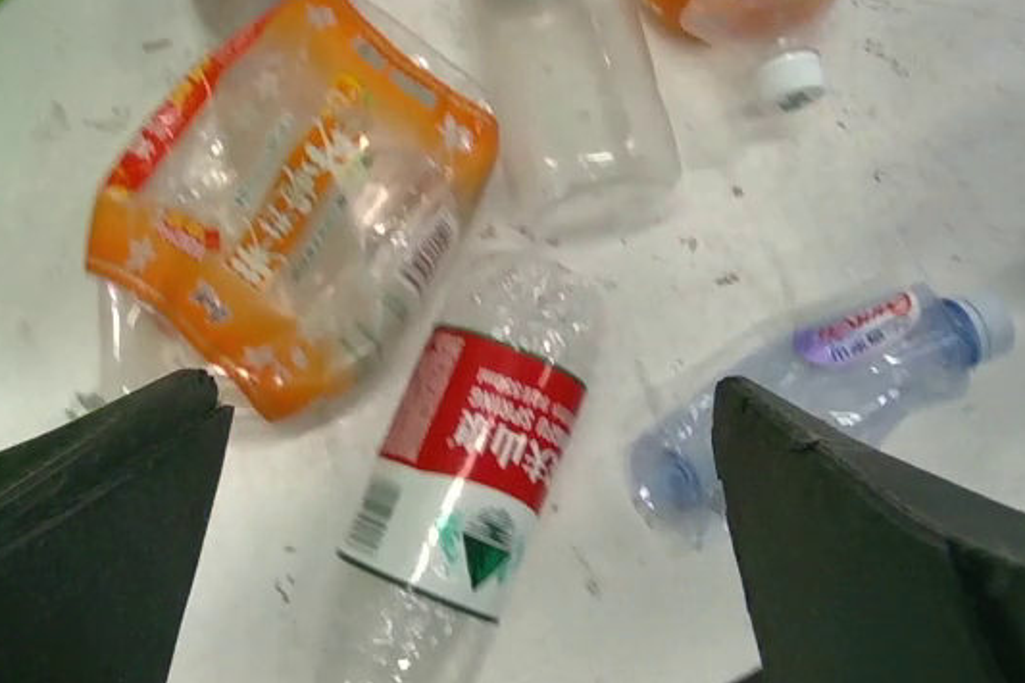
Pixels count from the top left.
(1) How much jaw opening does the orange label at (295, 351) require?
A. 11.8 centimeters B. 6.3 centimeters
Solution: A. 11.8 centimeters
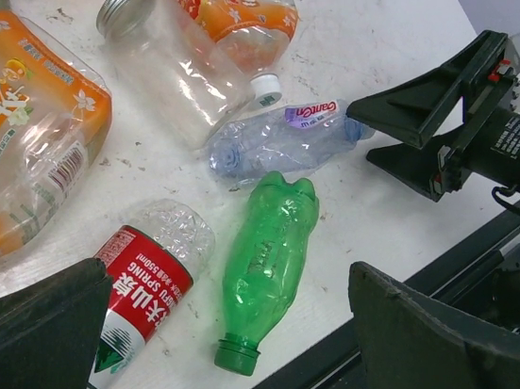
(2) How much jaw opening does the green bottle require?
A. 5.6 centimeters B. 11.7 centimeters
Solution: A. 5.6 centimeters
